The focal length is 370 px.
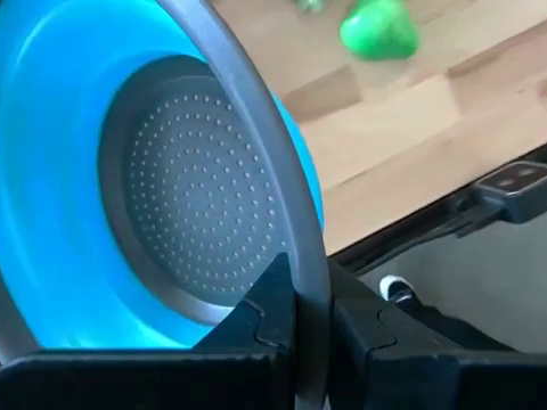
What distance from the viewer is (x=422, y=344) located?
2.26 inches

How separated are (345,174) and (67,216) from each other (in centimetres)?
20.8

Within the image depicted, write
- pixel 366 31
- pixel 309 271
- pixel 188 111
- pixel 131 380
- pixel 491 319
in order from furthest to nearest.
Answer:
pixel 491 319 > pixel 366 31 > pixel 188 111 > pixel 309 271 > pixel 131 380

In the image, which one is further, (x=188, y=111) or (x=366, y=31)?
(x=366, y=31)

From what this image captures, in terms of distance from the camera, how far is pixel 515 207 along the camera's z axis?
0.270 metres

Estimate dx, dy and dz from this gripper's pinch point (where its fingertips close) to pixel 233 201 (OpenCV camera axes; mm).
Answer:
(-24, -22, 35)

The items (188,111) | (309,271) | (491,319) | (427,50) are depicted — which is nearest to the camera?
(309,271)

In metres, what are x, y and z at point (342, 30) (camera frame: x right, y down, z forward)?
(0.052, -0.133, 0.281)

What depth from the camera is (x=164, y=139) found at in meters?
0.158

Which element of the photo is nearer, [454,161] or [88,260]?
[88,260]

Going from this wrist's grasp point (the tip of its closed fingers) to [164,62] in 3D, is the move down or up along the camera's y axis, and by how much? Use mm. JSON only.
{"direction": "up", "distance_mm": 76}

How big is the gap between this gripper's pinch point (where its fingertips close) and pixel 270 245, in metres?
0.030

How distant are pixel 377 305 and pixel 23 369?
0.190 feet

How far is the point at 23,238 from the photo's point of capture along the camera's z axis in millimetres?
176

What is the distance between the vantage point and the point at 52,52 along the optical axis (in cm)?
14.8

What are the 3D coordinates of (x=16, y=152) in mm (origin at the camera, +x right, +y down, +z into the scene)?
(-121, -25, 169)

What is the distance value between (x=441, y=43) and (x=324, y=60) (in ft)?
0.322

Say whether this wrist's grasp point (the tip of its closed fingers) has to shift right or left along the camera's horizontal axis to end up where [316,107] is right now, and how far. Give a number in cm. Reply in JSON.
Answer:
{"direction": "right", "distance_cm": 2.6}

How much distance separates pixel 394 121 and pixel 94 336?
26.3 cm

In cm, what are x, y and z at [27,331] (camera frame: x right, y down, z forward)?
(-11.7, 6.0, 17.0)

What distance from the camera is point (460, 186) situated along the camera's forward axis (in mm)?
324

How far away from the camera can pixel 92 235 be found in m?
0.185

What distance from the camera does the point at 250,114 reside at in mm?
73

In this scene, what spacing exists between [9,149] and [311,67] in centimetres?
21.0

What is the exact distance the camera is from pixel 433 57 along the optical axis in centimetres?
30.0

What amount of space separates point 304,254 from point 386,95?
0.850ft

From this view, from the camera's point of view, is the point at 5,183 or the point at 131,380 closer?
the point at 131,380
